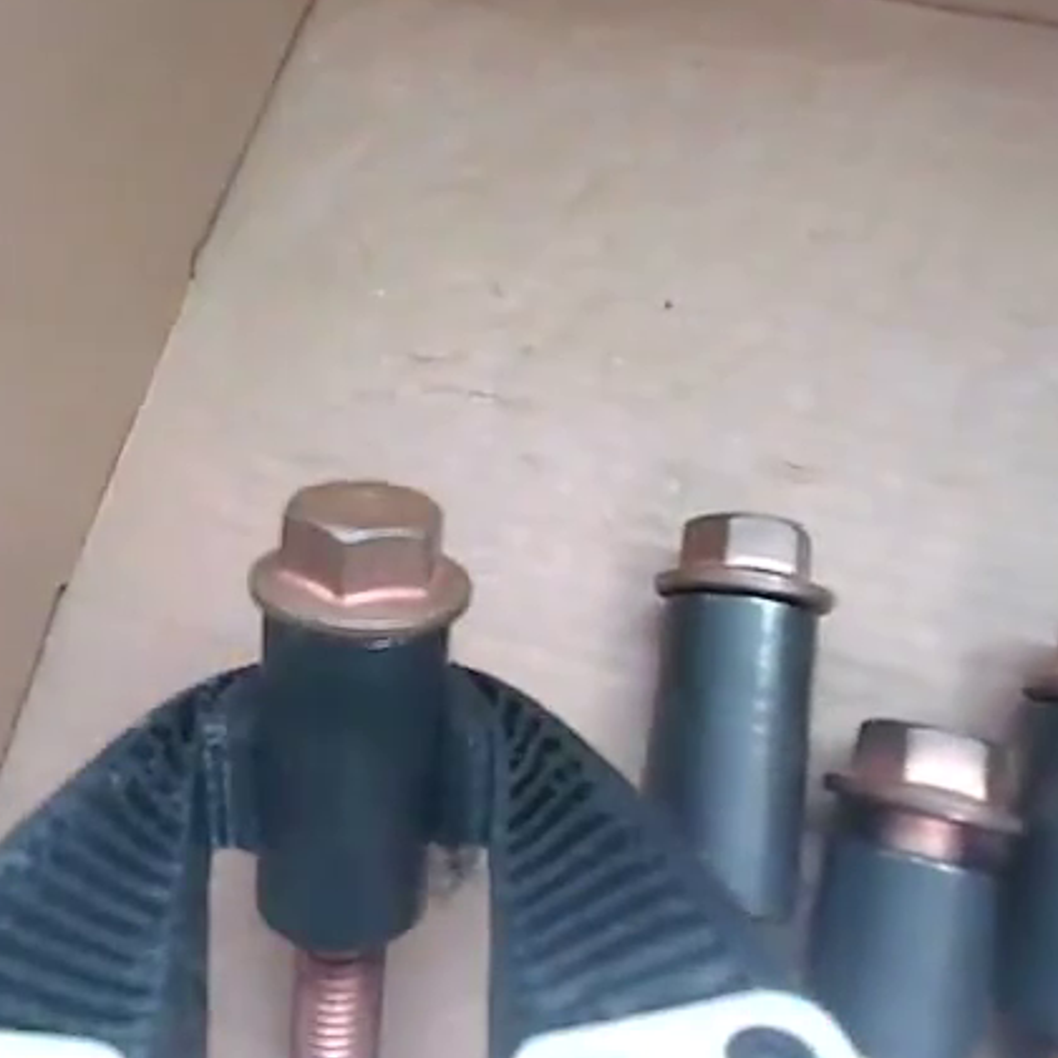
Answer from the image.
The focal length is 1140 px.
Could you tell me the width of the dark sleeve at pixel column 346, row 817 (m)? About 0.019 m.
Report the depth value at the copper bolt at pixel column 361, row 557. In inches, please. It's roughly 4.1 in from the lens.
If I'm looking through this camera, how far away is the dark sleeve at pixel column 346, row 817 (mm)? 110 mm, roughly.
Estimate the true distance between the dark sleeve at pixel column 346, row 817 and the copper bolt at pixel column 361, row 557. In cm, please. It's about 2.6 cm.
